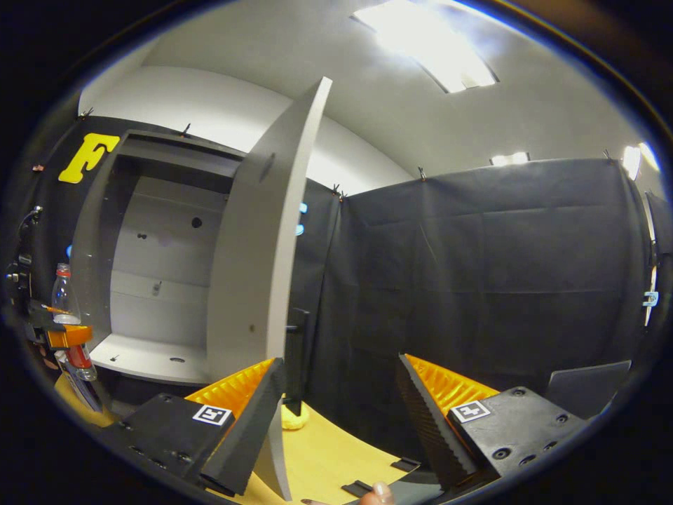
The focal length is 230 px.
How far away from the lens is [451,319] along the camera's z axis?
0.74 metres

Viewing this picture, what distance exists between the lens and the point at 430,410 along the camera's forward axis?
68 mm

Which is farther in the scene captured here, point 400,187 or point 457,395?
point 400,187

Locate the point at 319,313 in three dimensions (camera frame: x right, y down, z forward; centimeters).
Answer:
(-9.8, 39.5, 122.6)

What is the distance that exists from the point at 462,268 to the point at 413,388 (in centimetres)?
81.6

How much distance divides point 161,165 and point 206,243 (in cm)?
33.9

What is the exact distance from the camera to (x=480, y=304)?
683 mm

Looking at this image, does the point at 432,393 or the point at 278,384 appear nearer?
the point at 432,393

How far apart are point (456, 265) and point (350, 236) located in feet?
2.07

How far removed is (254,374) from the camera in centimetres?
11.1

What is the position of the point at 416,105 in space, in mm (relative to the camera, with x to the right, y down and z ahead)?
(739, -1578, 1591)

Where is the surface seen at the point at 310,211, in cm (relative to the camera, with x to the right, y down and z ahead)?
(-14.7, -26.8, 126.3)

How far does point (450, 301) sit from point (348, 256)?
614 millimetres

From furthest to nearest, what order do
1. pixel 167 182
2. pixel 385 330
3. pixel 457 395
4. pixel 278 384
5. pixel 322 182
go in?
pixel 322 182 → pixel 385 330 → pixel 167 182 → pixel 278 384 → pixel 457 395

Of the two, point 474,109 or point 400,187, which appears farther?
point 474,109

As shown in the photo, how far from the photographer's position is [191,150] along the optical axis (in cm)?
40.9

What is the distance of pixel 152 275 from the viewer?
52.0 cm

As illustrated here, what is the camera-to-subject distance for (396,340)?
88.2cm

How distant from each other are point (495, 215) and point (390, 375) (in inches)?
35.06

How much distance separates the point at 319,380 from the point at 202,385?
2.961 feet

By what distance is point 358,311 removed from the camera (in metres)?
1.07

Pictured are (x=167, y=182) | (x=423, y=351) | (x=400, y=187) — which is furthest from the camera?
(x=400, y=187)

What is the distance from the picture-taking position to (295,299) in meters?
1.15
